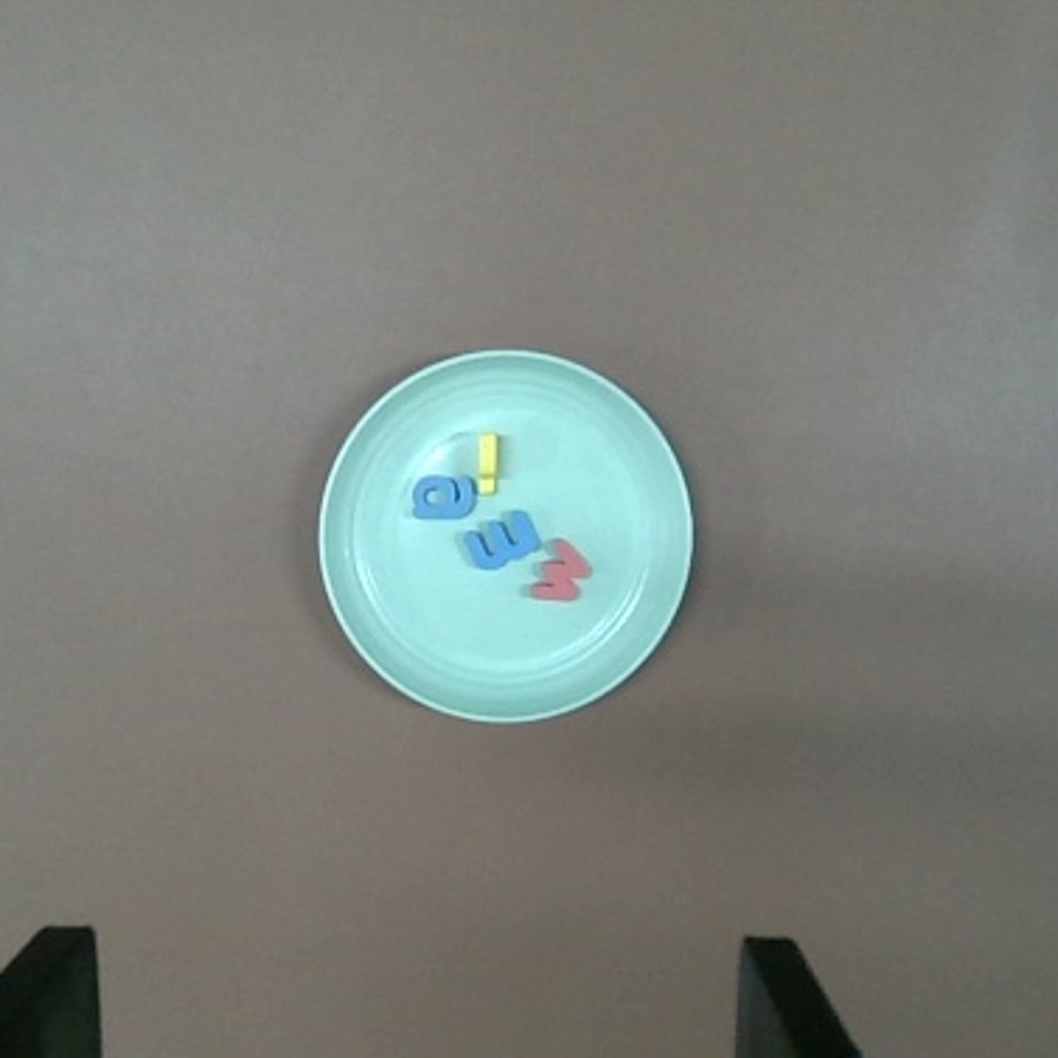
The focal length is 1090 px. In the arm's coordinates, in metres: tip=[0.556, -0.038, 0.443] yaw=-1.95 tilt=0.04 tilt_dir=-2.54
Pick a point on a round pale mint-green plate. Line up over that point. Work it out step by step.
Round pale mint-green plate: at (458, 635)
Spot straight below the gripper: (442, 602)
Offset right in the image: about 0.009 m
Offset up in the image: about -0.019 m
Image right, in the arm's axes = (cos(yaw), sin(yaw)) = (cos(-1.95), sin(-1.95)) = (-0.370, -0.929)
Image up, in the arm's axes = (-sin(yaw), cos(yaw)) = (0.929, -0.370)
Move = offset right * image right + offset up * image up = 0.009 * (-0.370, -0.929) + (-0.019) * (0.929, -0.370) = (-0.021, -0.001) m
Target = tip + move = (0.556, -0.038) + (-0.021, -0.001) = (0.535, -0.039) m
Length of the move = sqrt((-0.021)^2 + (-0.001)^2) = 0.021 m
Lined up already (within 0.02 m)? 0.021 >= 0.02, so no
